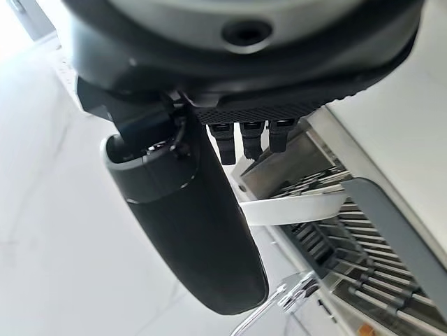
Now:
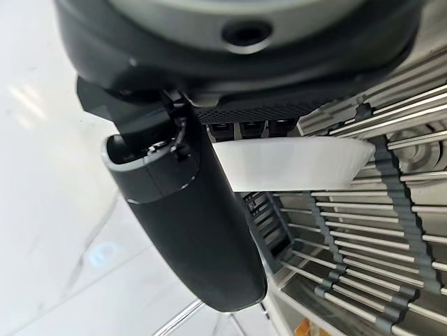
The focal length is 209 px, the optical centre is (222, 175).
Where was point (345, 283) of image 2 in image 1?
[371, 282]
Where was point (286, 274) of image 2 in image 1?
[335, 280]
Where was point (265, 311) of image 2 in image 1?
[330, 315]
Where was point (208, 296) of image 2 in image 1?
on the gripper
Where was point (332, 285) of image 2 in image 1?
[362, 285]
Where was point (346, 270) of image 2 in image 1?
[374, 272]
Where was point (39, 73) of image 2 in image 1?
hidden
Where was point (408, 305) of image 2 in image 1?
[412, 295]
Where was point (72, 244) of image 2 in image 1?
hidden
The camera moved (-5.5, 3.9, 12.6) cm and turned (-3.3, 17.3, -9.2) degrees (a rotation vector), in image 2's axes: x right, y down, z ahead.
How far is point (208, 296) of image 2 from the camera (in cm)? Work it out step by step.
Same point in image 1: it moves with the camera, so can't triangulate
Depth by eye ≈ 7.4 cm
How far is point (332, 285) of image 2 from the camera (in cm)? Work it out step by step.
Same point in image 1: (362, 285)
Lens distortion: small
With the camera's turn undone = (362, 285) rotated by (3.3, -17.3, 9.2) degrees = (267, 271)
Parallax in x = 267 - 332 = -65 px
Pixels from centre = 267 - 222 = 45 px
Depth = (focal length * move right - pixels from centre * move ahead) / parallax = (209 * (-5.5) - 45 * 12.6) / (-65) = (-1149.5 - 567) / (-65) = -1716.5 / (-65) = 26.4 cm
